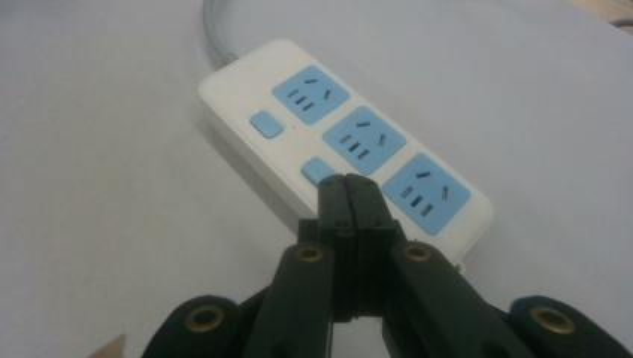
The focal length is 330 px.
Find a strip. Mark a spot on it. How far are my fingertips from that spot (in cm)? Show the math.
Where the fingertips would meet: at (341, 197), depth ≈ 11.2 cm
Strip: at (247, 90), depth ≈ 18.6 cm
Ahead = object depth - fingertip depth = 18.6 - 11.2 = 7.4 cm
Right of the fingertips ≈ -4.8 cm
Down from the fingertips ≈ -5.7 cm
Distance = sqrt(ahead^2 + right^2 + down^2) = sqrt(7.4^2 + (-4.8)^2 + (-5.7)^2) = 10.5 cm
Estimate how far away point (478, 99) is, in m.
0.233
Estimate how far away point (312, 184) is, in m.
0.160
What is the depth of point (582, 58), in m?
0.258
